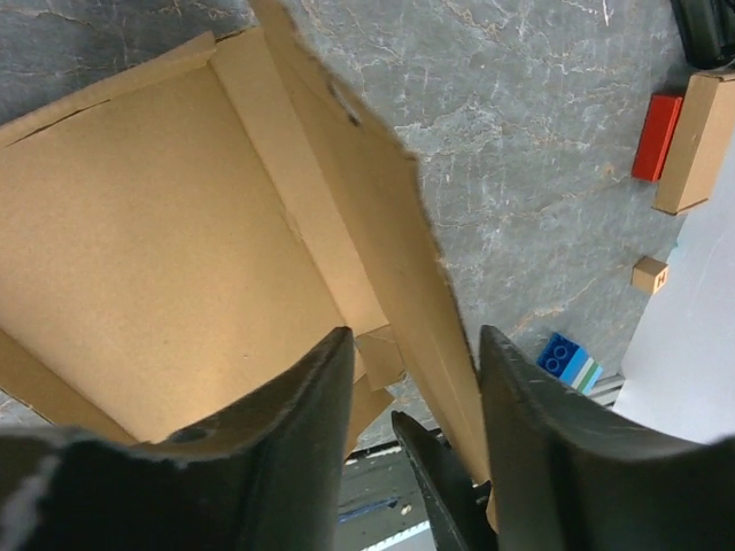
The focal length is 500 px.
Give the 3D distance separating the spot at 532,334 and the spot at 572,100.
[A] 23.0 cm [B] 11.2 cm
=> [A] 23.0 cm
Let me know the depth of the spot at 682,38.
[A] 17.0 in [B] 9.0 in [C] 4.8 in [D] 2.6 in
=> [A] 17.0 in
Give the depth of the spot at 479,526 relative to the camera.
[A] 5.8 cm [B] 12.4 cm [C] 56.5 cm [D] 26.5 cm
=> [D] 26.5 cm
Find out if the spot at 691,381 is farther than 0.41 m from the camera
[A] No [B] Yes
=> [B] Yes
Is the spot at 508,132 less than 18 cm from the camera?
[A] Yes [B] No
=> [B] No
